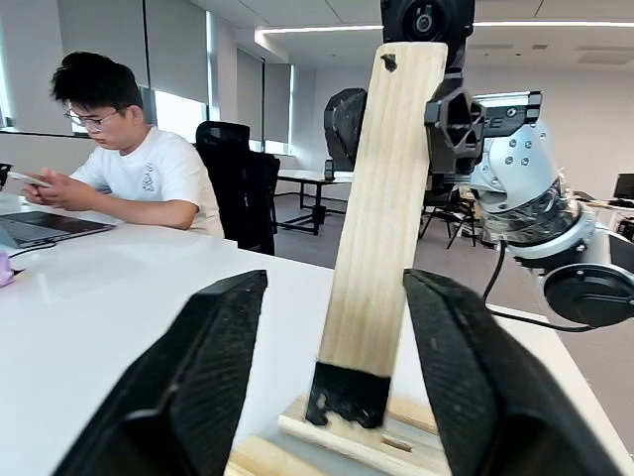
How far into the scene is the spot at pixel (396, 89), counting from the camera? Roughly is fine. Roughly 139 millimeters.
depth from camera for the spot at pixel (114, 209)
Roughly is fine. Roughly 912 millimeters.
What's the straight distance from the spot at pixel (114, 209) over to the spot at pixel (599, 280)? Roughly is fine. Roughly 1110 millimeters.
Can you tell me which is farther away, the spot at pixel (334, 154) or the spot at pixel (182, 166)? The spot at pixel (182, 166).
